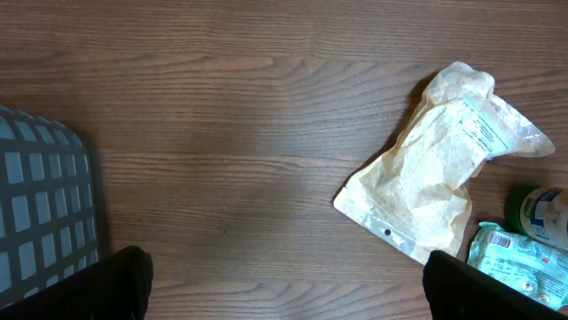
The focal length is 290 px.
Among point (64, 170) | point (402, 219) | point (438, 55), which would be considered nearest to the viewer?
point (64, 170)

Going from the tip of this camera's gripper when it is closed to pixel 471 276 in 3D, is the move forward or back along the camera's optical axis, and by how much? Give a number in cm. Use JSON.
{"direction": "back", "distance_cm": 2.1}

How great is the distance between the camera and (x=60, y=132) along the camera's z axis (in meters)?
0.29

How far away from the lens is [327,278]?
369 millimetres

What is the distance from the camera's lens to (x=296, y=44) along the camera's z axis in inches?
14.16

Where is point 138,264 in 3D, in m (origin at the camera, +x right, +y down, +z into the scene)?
(-0.048, 0.034, 0.093)

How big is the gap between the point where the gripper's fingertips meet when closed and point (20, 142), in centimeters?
24.8

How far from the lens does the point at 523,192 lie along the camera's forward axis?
35.8 centimetres

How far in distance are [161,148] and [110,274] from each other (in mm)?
306

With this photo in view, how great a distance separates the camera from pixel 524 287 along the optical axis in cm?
35.0

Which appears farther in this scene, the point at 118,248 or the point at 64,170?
the point at 118,248

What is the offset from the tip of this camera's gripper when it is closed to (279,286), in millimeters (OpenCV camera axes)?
(-7, 127, 272)

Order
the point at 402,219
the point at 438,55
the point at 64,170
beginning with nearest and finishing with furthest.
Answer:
1. the point at 64,170
2. the point at 402,219
3. the point at 438,55

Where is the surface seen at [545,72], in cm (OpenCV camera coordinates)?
(33.5, -11.4, 36.7)

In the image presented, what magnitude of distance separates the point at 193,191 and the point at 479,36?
0.41m

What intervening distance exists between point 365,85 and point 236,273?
0.944 feet

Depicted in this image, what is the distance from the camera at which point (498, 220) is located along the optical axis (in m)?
0.37

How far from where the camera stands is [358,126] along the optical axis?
0.36 m

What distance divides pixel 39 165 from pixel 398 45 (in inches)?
15.73

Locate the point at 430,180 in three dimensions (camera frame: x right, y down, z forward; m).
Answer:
(0.168, 0.022, 0.330)

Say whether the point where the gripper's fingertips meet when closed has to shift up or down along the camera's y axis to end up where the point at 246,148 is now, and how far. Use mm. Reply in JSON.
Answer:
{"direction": "up", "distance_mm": 49}

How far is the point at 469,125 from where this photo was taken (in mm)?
307

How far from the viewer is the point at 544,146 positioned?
12.32 inches

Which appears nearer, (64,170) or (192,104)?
(64,170)

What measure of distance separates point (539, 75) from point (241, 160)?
1.302 feet

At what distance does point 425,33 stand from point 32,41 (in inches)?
19.33

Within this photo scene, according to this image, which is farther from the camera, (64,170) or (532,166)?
(532,166)
